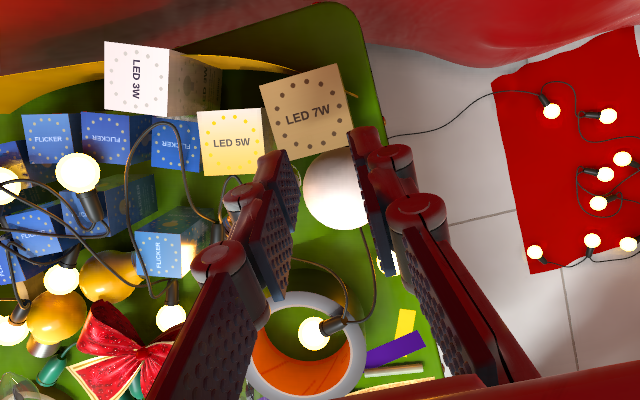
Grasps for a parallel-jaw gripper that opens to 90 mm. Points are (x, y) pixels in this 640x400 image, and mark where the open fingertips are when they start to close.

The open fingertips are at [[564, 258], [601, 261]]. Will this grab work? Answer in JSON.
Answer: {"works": false, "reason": "slips"}

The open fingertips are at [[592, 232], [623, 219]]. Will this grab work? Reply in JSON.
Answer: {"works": false, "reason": "finger_hits_object"}

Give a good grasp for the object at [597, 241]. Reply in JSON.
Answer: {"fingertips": [[573, 233], [604, 252]]}

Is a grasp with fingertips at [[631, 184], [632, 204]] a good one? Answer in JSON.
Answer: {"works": false, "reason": "slips"}

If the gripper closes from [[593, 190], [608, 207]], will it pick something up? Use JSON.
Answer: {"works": true}

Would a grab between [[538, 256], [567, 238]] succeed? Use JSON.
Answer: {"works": false, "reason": "finger_hits_object"}

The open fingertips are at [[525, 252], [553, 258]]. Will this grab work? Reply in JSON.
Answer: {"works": false, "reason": "slips"}

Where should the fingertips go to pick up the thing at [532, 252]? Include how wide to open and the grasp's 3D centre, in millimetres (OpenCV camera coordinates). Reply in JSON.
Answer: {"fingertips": [[522, 265], [550, 246]], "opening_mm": 59, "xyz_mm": [398, 103, 763]}

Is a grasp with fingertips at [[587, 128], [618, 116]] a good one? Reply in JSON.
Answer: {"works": true}

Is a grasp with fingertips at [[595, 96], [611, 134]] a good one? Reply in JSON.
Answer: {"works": true}

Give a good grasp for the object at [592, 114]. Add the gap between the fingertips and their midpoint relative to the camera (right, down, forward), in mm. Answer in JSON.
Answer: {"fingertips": [[592, 102], [605, 132]], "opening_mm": 57, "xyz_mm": [471, -140, 700]}

